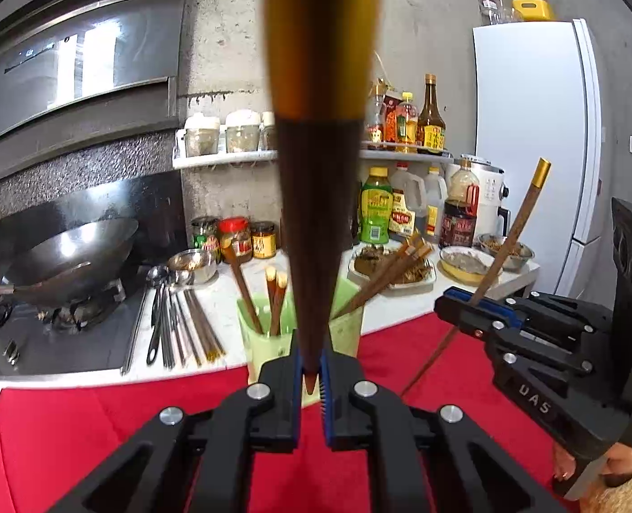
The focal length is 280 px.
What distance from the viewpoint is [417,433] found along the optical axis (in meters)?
0.061

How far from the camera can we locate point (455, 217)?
76.1 centimetres

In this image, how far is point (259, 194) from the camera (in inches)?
29.21

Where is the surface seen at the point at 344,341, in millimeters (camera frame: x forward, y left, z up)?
(310, -33, -99)

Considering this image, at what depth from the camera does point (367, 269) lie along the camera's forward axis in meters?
0.630

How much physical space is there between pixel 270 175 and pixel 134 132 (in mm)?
386

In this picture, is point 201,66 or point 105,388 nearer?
point 105,388

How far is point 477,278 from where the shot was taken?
1.955ft

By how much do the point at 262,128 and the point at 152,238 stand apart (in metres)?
0.408

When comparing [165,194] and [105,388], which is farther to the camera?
[165,194]

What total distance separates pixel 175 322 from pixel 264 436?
0.487m

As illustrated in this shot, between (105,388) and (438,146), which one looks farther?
(438,146)

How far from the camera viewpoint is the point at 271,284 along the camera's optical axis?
17.8 cm

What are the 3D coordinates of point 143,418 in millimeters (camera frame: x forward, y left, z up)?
(265, 227, -210)

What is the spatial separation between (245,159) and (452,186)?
2.016 ft

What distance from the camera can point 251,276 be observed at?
0.659 metres

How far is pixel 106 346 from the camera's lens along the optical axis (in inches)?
14.57

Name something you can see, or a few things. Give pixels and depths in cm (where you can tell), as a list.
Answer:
- red cloth (82, 425)
- fridge (532, 147)
- white counter (397, 304): 54.9 cm
- light green utensil basket (347, 322): 30.2 cm
- wok (74, 260): 49.5 cm
- gold cap (320, 50)
